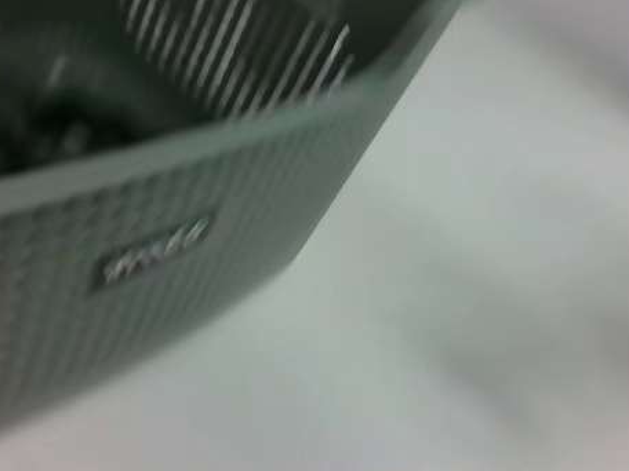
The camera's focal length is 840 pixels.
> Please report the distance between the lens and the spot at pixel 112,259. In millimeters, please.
286 mm.
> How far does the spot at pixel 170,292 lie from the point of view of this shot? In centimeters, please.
34.6 cm.
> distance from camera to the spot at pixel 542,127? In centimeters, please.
69.8 cm.
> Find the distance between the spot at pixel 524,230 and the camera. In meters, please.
0.580 m.
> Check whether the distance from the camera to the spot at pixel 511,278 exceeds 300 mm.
Yes.
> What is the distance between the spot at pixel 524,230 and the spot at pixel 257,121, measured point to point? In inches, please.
13.7 in.
